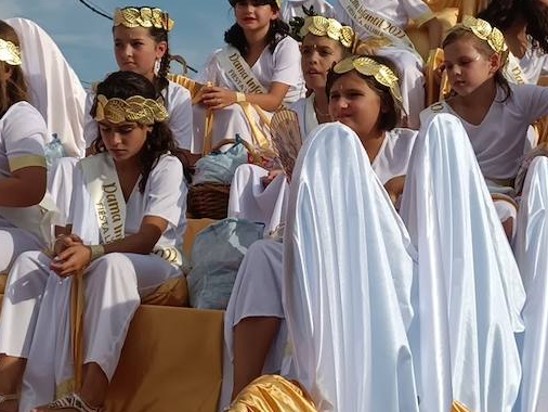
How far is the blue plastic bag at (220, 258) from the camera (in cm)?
467.2
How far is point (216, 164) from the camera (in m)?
5.59
